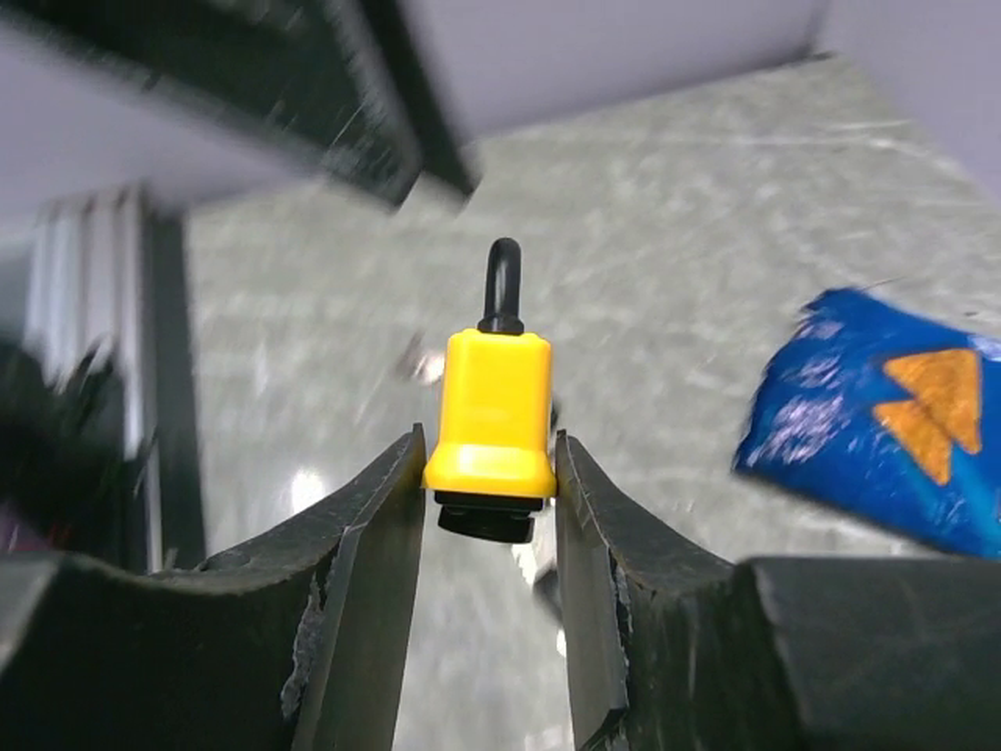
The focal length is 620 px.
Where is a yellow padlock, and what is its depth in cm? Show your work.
Pixel: (488, 473)
Edges: (444, 379), (550, 398)
Size in the image = sqrt((550 - 444)^2 + (398 - 379)^2) = 108 px
True size ≈ 2.3 cm
Depth = focal length * true size / size in the image = 620 * 2.3 / 108 = 13.2 cm
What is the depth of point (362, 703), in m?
0.086
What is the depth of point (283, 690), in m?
0.062
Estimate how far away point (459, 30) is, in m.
0.551
